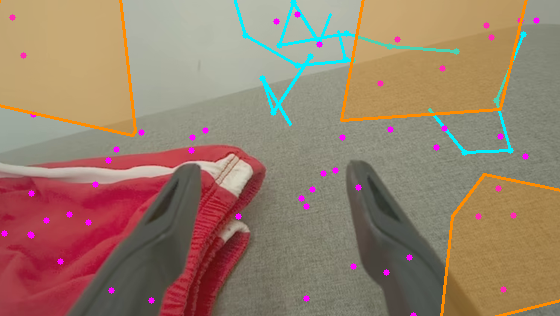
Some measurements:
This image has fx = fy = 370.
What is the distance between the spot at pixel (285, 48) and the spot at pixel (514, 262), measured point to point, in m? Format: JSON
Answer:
{"answer_m": 0.480}
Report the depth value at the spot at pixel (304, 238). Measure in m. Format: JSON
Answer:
{"answer_m": 0.211}
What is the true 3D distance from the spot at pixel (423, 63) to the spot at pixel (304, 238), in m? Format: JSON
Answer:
{"answer_m": 0.263}
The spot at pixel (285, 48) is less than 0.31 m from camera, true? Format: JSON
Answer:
{"answer": false}
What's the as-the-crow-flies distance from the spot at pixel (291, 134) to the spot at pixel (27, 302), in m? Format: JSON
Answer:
{"answer_m": 0.207}
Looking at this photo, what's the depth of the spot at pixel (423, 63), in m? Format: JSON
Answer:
{"answer_m": 0.381}
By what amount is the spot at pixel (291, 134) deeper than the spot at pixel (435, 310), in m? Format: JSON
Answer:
{"answer_m": 0.238}
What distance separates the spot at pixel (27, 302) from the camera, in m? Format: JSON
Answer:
{"answer_m": 0.187}
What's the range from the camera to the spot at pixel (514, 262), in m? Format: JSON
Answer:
{"answer_m": 0.171}
